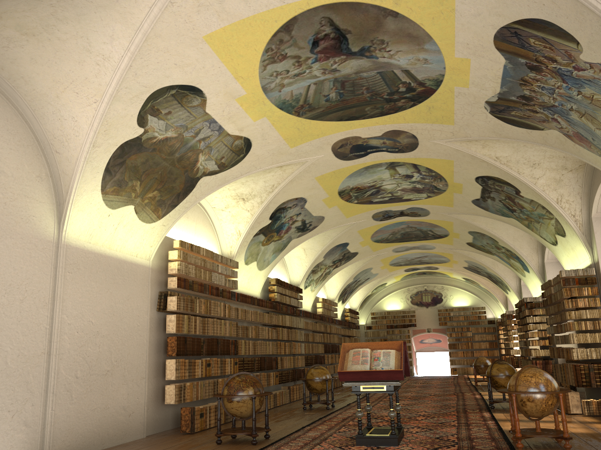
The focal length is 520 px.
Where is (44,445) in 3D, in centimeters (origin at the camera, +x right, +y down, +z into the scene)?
(-456, 373, 925)

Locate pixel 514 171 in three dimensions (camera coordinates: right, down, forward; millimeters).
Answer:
(5954, -1768, 14482)

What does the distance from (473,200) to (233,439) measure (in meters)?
11.9

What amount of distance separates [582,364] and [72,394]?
12909mm

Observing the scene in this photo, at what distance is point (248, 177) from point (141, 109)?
561 centimetres

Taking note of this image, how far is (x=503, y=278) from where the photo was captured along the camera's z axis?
29469 mm

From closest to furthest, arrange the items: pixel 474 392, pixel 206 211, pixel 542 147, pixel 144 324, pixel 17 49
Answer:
pixel 17 49 < pixel 144 324 < pixel 542 147 < pixel 206 211 < pixel 474 392

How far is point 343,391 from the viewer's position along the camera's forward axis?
25277 millimetres

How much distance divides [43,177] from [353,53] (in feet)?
21.1

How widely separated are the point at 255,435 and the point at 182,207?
5.93 meters

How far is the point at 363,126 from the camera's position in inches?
532

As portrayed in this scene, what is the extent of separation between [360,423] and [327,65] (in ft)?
23.5

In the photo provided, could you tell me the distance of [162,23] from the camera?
27.7ft

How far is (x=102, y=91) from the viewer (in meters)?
9.18

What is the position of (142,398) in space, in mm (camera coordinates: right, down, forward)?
(-3701, 3828, 12176)

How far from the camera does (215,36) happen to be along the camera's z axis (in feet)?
29.9

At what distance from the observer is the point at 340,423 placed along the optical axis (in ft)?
43.3

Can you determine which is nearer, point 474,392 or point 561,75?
point 561,75

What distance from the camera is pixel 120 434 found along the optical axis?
11.3 m

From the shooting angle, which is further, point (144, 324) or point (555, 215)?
point (555, 215)

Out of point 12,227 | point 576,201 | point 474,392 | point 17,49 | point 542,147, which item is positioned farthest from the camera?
point 474,392

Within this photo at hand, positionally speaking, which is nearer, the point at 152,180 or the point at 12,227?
the point at 12,227

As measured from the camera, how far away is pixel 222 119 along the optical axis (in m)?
11.5
